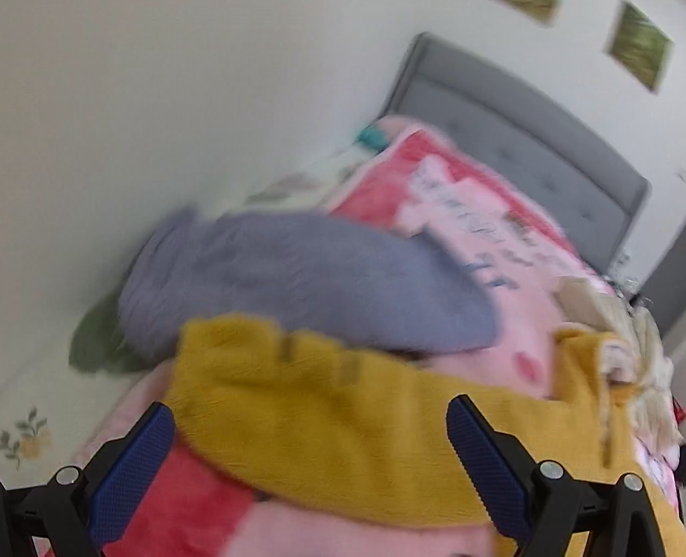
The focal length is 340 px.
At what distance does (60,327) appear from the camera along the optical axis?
325mm

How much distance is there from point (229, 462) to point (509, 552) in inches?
13.36

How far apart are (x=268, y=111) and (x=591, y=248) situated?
182.2 cm

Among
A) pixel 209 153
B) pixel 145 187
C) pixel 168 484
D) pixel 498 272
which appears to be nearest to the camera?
pixel 168 484

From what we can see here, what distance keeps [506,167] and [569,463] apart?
153.9 cm

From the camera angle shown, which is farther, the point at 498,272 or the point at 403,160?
the point at 403,160

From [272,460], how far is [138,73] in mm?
451

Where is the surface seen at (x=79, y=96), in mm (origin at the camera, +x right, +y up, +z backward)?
(-268, 206, -230)

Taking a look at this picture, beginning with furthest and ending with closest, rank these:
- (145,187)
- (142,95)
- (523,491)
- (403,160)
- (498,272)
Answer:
(403,160) → (498,272) → (145,187) → (142,95) → (523,491)

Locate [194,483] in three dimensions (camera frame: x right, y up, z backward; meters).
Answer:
(-0.128, -0.178, -0.230)

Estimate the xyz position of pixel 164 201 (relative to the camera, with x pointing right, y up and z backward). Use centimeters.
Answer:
(-28.2, 13.1, -47.2)

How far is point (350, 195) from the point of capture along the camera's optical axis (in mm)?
755

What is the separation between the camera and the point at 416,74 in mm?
1509

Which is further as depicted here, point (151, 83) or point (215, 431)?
point (151, 83)

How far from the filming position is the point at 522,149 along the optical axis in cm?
148.3

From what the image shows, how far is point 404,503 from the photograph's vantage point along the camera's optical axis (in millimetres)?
264

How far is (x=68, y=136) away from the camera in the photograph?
244 mm

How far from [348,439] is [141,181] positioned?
0.428m

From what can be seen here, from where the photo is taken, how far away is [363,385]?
317 millimetres

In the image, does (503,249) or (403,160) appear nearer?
(503,249)

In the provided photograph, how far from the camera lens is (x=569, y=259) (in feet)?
3.974

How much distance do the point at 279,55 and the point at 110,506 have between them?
70.8 cm

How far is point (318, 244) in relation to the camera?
17.97 inches
